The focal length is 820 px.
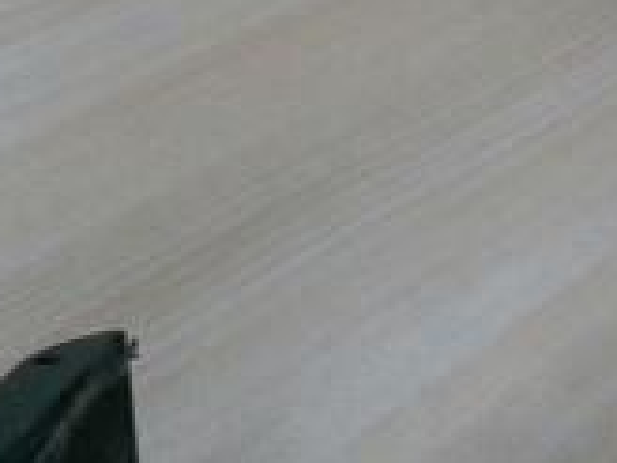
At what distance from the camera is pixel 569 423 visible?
0.409 ft

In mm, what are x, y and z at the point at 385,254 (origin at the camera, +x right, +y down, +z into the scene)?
(14, 4, 142)

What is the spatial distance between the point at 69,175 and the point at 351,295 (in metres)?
0.055

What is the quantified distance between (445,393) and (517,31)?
0.085 metres

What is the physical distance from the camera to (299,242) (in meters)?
0.143

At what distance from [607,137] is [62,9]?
111 millimetres

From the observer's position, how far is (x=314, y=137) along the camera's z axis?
15.6cm

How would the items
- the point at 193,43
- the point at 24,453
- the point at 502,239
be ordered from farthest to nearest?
the point at 193,43, the point at 502,239, the point at 24,453

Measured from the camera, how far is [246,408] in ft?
0.411

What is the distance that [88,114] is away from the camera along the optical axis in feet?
0.517

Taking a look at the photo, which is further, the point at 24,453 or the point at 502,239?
the point at 502,239

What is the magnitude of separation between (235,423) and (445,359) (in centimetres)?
3.5

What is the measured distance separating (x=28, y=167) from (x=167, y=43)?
1.51 inches

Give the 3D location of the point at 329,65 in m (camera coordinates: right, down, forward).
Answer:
(0.005, -0.032, 0.167)

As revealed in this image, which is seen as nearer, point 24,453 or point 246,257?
point 24,453

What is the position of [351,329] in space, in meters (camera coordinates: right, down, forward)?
(0.007, 0.016, 0.134)

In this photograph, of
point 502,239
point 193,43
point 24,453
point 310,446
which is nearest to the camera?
point 24,453

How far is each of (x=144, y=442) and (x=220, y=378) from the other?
0.015 meters

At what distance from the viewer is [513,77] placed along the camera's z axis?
16.7 cm

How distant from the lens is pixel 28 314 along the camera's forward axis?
0.134 metres

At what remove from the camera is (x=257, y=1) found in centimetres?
17.7

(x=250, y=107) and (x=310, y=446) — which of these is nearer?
(x=310, y=446)

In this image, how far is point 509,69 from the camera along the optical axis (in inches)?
6.62
